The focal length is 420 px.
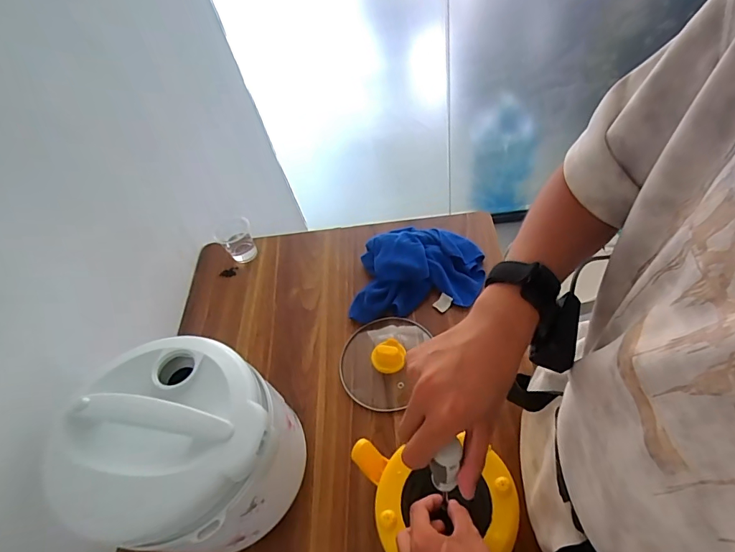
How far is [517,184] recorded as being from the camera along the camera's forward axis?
1.663 meters

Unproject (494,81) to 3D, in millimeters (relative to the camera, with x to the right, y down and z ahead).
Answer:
(438, -668, 1396)

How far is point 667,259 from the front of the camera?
252mm

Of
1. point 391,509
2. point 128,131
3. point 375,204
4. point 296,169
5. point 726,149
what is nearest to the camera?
point 726,149

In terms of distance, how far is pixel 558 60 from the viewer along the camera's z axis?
122.1 centimetres

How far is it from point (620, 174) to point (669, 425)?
203 mm

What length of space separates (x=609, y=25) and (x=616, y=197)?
1.173m

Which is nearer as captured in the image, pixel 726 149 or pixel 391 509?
pixel 726 149

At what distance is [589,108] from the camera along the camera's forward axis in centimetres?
141.4

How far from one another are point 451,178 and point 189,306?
1090mm

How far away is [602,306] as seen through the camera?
1.177 ft

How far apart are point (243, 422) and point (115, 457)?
11.5 cm

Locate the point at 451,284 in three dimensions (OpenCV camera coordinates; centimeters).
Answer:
(15.0, 1.6, 72.7)

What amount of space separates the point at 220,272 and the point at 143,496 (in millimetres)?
533

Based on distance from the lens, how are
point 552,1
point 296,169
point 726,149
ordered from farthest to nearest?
1. point 296,169
2. point 552,1
3. point 726,149

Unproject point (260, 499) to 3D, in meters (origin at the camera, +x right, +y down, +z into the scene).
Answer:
(-0.117, 0.249, 0.484)

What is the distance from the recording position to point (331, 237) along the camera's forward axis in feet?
2.993

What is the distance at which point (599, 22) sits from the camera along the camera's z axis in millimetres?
1144

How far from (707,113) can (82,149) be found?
1648 millimetres

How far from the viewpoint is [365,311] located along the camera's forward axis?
732 millimetres

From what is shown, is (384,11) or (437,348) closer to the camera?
(437,348)

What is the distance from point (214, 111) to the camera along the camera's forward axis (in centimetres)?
145.4

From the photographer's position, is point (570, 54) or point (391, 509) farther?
point (570, 54)
